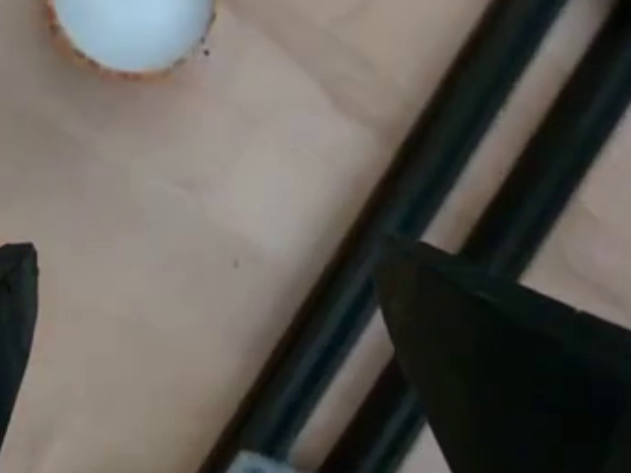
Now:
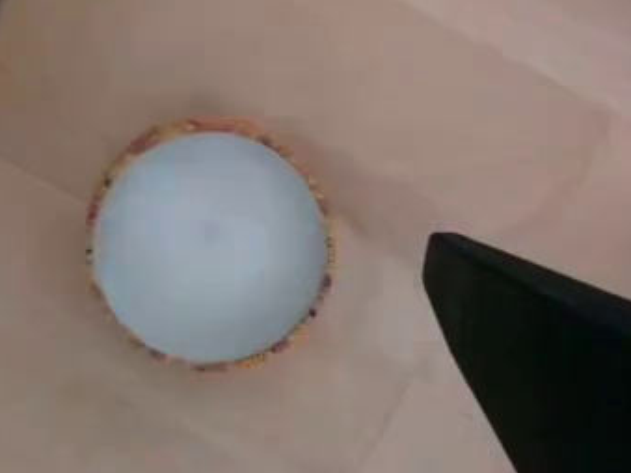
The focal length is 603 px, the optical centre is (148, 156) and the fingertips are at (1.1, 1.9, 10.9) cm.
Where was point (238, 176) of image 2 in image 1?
out of view
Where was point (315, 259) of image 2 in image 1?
[206, 5]
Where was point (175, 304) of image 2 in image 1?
[108, 28]
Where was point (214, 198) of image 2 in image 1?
out of view
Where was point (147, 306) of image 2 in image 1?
[86, 27]
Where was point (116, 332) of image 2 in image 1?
[59, 49]
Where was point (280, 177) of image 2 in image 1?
out of view
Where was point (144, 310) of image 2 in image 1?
[83, 30]
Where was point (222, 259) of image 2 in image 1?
[143, 0]
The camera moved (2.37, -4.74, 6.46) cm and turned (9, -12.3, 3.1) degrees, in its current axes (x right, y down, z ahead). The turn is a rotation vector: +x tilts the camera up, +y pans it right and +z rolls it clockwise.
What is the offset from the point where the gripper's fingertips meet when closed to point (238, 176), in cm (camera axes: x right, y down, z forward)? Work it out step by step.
Match in image 1: out of view, so can't triangulate
Depth ~ 14.7 cm
Right of the camera = (x - centre x) * depth / focal length = (238 - 148) * 14.7 / 603 = 2.2 cm
Down from the camera = (y - centre y) * depth / focal length = (176 - 156) * 14.7 / 603 = 0.5 cm
From the fingertips = (right, down, depth) - fingertips = (2.2, 0.5, 14.7) - (1.1, 1.9, 10.9) = (1.1, -1.4, 3.8) cm
Would closing now pinch that exact spot? no
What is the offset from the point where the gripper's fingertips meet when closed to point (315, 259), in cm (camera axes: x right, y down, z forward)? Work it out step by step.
Match in image 1: (206, 5)
Lens distortion: small
Without the rotation = (206, 5) rotated by (-9, 12.3, -3.1) degrees = (332, 92)
Disparity in y = 92 - 259 = -167 px
Pixels from centre = 92 - 156 = -64 px
Depth = (focal length * move down - pixels from centre * move ahead) / disparity = (603 * (-4.74) - (-64) * 6.46) / (-167) = (-2858.22 - (-413.44)) / (-167) = -2444.78 / (-167) = 14.6 cm
Right of the camera = (x - centre x) * depth / focal length = (315 - 148) * 14.6 / 603 = 4.0 cm
Down from the camera = (y - centre y) * depth / focal length = (259 - 156) * 14.6 / 603 = 2.5 cm
From the fingertips = (right, down, depth) - fingertips = (4.0, 2.5, 14.6) - (1.1, 1.9, 10.9) = (2.9, 0.6, 3.7) cm
Would closing now pinch that exact spot? no
